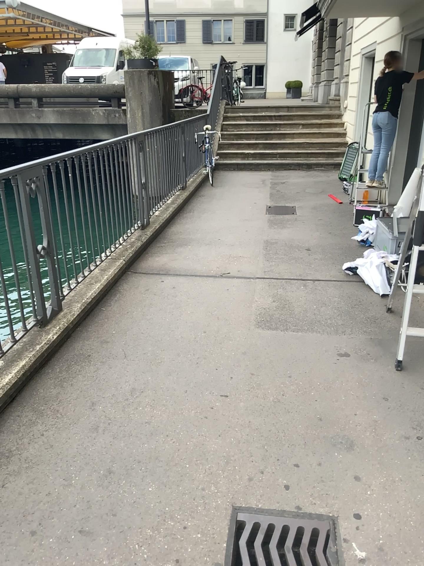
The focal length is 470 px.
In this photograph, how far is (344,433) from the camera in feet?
7.43

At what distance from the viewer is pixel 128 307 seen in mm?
3590

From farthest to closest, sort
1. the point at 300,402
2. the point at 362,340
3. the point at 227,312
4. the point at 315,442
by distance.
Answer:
the point at 227,312
the point at 362,340
the point at 300,402
the point at 315,442

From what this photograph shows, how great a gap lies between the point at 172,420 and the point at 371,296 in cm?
210

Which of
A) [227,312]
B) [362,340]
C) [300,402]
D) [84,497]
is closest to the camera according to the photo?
[84,497]

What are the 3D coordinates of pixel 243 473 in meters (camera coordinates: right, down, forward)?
(0.14, 0.85, 2.05)

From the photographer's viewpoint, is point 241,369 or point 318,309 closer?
point 241,369

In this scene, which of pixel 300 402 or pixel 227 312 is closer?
pixel 300 402

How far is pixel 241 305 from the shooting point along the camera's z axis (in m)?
3.62

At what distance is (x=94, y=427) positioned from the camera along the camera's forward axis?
2.31 metres

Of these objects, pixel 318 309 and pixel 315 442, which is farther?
pixel 318 309

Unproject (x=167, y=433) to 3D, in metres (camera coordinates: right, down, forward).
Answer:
(-0.21, 0.76, 2.27)

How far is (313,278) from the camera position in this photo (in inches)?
162

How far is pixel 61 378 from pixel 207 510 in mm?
1233

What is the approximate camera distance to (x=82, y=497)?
1911 mm

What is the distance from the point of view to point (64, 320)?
122 inches

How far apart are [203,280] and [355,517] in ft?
8.21

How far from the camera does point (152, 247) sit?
4879 mm

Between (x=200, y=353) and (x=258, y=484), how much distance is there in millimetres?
1070

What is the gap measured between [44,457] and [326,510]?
49.0 inches

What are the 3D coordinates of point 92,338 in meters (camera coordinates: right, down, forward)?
(-0.79, 0.41, 3.13)

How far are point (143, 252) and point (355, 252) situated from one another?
215 cm

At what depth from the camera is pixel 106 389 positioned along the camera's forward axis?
261 cm
